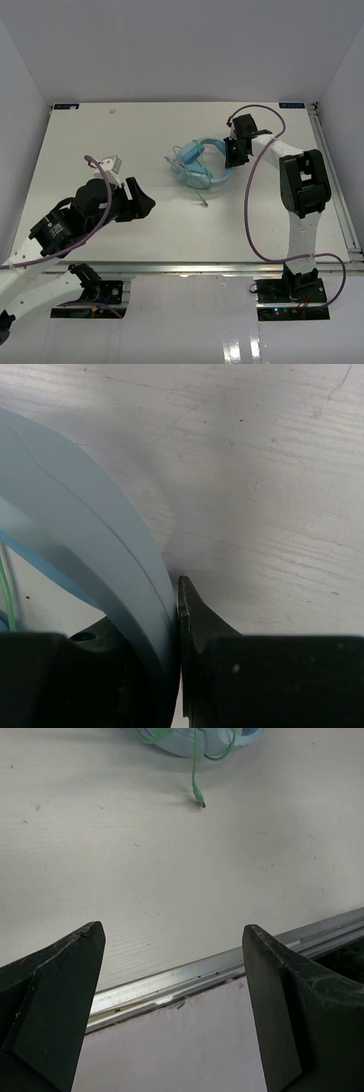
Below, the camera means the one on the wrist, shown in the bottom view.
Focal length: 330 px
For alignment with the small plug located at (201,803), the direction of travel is right.
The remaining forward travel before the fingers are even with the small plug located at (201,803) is 11.1 in.
